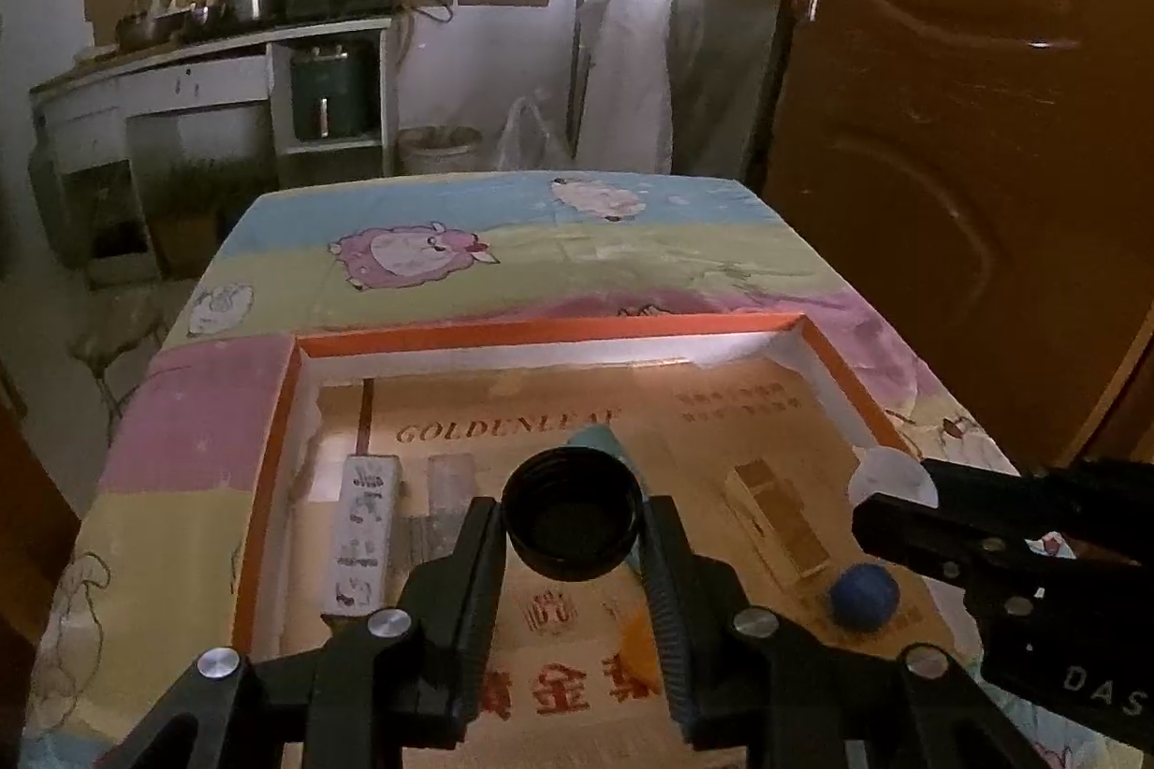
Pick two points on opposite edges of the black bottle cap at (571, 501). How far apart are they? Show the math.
Physical size ≈ 3.1 cm
Opposite edges: (558, 447), (591, 579)
Size in the image = √((591 − 558)² + (579 − 447)²) = 136 px
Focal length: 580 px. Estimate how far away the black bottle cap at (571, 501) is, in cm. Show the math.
Depth = focal length × physical size / size in the image = 580 × 3.1 / 136 = 13.2 cm
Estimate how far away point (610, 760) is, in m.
0.16
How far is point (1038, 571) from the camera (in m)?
0.09
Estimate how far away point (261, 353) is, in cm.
31.8
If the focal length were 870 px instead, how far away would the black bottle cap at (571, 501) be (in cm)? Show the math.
Depth = focal length × physical size / size in the image = 870 × 3.1 / 136 = 19.8 cm
